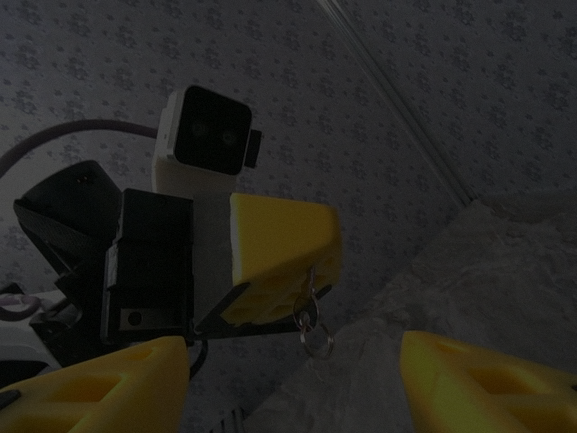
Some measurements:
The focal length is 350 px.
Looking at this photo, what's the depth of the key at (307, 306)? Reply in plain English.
Roughly 13.2 cm.
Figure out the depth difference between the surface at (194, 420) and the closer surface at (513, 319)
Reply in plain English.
Something like 27.5 cm.
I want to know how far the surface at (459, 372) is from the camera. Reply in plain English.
The camera is 6.8 cm from the surface at (459, 372).
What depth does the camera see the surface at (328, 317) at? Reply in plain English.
Its depth is about 80.9 cm.
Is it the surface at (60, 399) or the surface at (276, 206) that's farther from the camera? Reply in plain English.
The surface at (276, 206) is further away.
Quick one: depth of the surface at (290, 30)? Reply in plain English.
79.2 cm.
